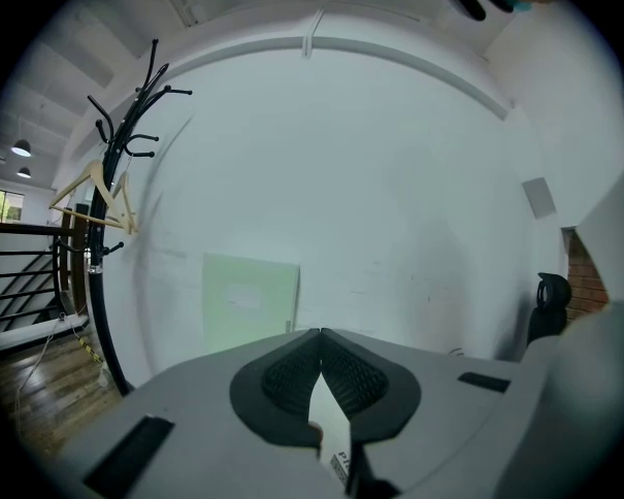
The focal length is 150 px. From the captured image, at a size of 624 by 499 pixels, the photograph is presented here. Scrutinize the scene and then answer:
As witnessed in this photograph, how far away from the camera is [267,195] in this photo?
42.9cm

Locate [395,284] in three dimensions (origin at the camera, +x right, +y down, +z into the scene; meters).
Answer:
(0.238, 0.099, 0.407)

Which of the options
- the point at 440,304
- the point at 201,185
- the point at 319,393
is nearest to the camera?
the point at 319,393

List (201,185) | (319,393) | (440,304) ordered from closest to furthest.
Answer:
(319,393) → (440,304) → (201,185)

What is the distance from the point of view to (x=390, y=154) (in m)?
0.421

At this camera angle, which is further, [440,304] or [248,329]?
[440,304]

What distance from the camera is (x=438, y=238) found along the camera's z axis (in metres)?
0.408

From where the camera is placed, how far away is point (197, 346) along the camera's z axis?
41.7cm

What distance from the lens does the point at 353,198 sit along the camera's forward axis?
0.420 m

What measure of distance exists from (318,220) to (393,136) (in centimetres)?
39.6

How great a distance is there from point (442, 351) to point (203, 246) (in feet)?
2.881

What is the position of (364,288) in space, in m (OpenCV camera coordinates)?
(0.144, 0.107, 0.409)

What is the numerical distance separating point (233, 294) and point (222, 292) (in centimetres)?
3.1

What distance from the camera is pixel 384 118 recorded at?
426mm

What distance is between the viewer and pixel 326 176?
0.425m

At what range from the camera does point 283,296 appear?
34.5 centimetres

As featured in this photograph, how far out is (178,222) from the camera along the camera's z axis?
1.450ft

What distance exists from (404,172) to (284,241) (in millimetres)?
428

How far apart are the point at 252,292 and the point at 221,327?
0.451 feet

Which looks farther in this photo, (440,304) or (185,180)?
(185,180)

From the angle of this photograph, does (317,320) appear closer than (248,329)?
No

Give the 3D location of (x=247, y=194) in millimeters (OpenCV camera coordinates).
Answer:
(-193, -163, 432)
